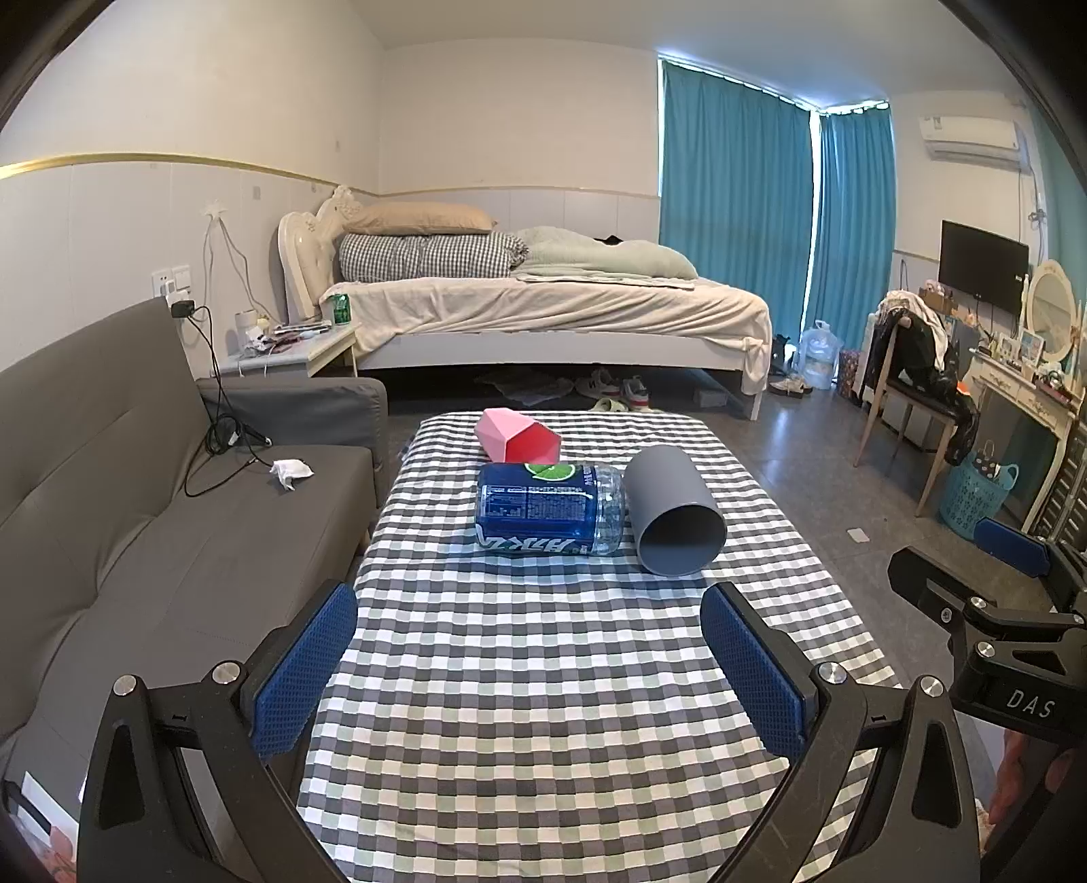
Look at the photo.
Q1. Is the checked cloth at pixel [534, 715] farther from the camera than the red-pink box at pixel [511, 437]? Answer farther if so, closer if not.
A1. closer

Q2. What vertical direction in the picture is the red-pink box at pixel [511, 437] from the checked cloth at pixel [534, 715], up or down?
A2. up

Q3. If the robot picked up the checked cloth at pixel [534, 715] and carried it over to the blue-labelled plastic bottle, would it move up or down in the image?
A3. up

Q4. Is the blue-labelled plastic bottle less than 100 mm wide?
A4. yes

